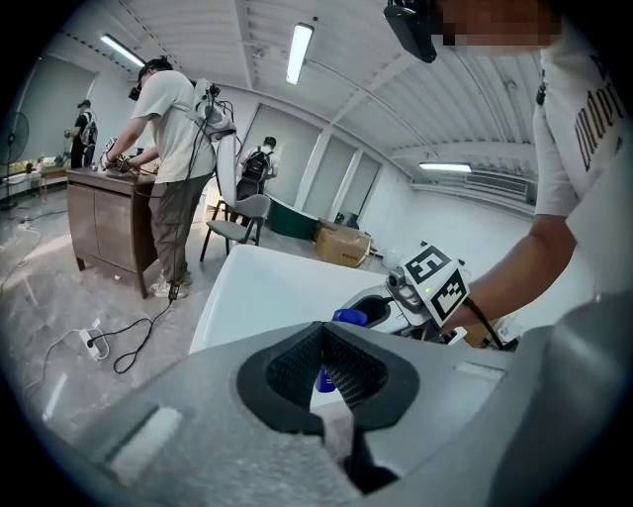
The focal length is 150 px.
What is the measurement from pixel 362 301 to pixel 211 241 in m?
2.10

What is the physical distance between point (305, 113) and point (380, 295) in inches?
163.03

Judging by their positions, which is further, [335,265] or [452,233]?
[452,233]

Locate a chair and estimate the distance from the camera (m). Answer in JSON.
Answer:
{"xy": [231, 230], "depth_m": 1.216}

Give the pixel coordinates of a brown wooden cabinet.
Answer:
(104,223)

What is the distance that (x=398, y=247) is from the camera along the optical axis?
4549mm

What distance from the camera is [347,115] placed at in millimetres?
2530

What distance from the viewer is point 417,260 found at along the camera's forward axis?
0.632ft

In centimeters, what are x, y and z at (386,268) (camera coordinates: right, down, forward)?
(189.2, 48.2, 390.9)

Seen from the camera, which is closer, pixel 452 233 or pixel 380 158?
pixel 452 233

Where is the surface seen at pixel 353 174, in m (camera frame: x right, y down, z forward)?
(0.955, -2.052, 3.683)

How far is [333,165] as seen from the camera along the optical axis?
3.54 m

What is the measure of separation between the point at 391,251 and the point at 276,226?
3.20 metres

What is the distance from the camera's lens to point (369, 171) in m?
3.81

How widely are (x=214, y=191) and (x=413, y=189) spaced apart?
5505 millimetres

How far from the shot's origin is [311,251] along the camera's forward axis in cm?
292.5

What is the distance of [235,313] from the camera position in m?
0.42

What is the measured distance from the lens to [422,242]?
377.5 cm

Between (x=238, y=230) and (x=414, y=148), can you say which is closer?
(x=238, y=230)
